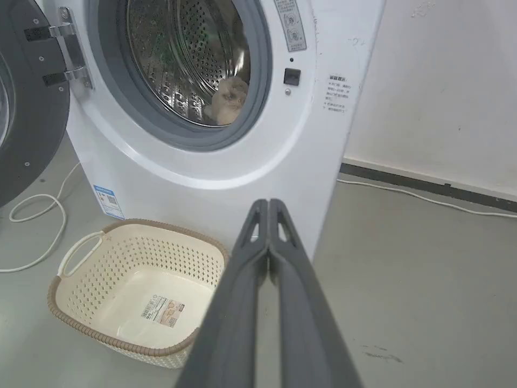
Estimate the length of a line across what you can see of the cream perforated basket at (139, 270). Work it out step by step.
Actual span ≈ 25.4 cm
Edges: (108, 346), (159, 222)
Apparent span = √((159 − 108)² + (346 − 222)²) = 134 px
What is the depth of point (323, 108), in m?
0.369
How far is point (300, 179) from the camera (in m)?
0.455
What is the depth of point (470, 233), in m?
0.812
